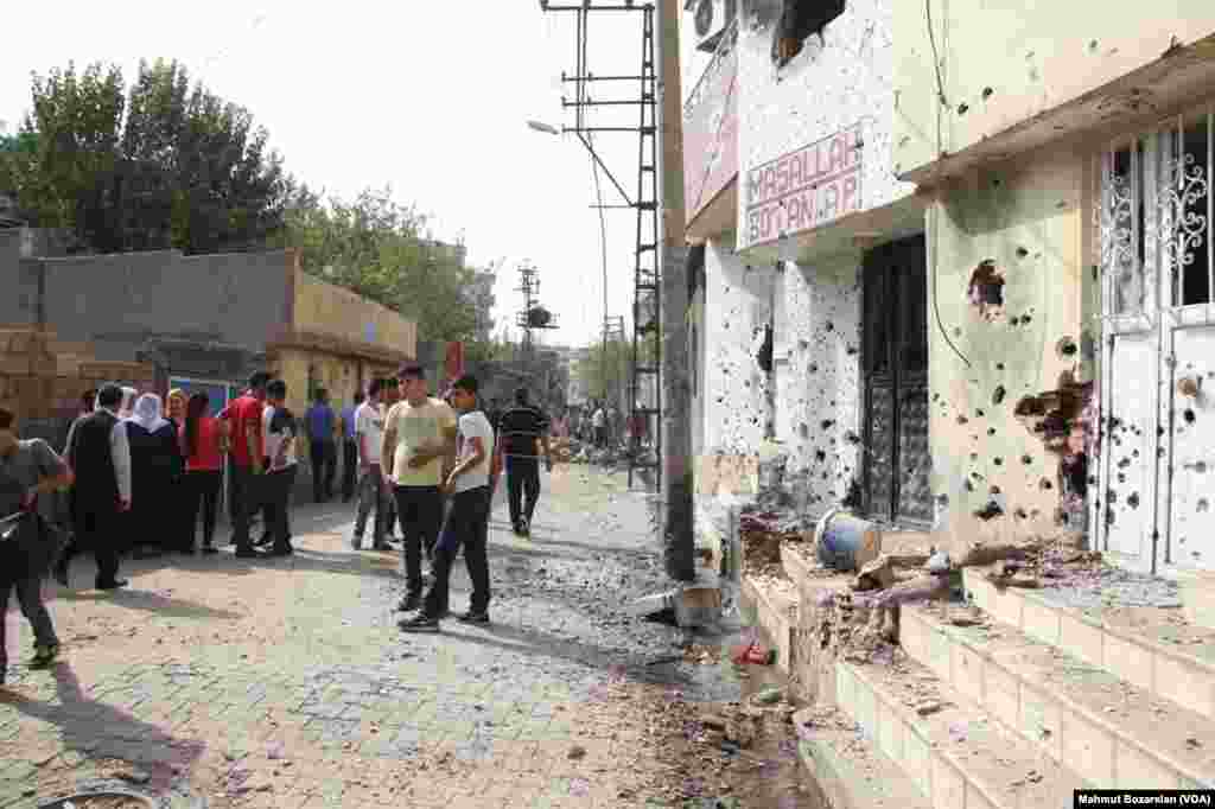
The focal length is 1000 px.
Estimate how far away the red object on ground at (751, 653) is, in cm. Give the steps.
Opposite edges: (733, 652), (776, 655)
Actual span ≈ 29.5 cm
Span in the image = √((776 - 733)² + (655 - 652)²) = 43 px
Distance from the camera = focal length × actual span / span in the image = 1000 × 29.5 / 43 = 686.0 cm
